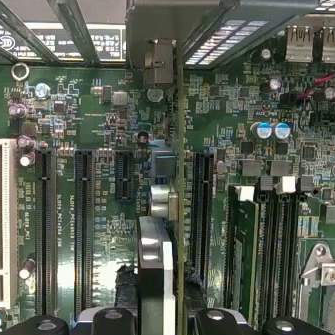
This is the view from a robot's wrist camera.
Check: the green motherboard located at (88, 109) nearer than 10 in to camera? yes
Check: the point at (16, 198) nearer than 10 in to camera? yes
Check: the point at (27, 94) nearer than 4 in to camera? no
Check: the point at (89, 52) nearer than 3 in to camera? no
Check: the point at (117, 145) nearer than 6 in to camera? no
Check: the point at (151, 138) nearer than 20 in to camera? yes
